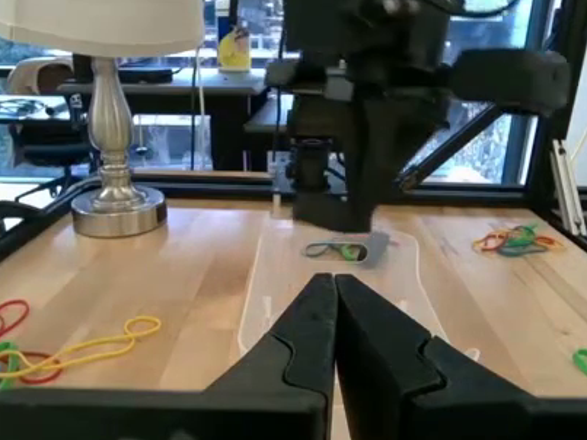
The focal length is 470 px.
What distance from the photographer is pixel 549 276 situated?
54.3cm

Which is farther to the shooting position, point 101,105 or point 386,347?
point 101,105

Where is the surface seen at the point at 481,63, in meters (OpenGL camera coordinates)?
(0.091, 0.076, -0.230)

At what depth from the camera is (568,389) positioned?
361mm

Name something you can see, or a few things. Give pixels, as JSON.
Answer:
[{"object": "greenish band", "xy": [340, 249]}]

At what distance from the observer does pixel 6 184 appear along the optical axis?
11.383 ft

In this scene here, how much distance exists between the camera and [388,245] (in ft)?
2.012

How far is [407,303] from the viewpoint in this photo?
18.74 inches

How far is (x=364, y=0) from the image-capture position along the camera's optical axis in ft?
0.739

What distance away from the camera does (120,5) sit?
47.6cm

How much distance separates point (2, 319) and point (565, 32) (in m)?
0.762

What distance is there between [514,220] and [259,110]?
0.660 metres

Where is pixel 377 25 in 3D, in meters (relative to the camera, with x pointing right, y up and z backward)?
(0.043, 0.100, -0.242)

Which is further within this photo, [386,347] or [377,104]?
[377,104]

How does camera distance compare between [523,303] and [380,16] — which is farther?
[523,303]

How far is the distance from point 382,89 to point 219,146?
2.834 ft

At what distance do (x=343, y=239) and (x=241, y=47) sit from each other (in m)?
0.931

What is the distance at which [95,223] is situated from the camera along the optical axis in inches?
23.86
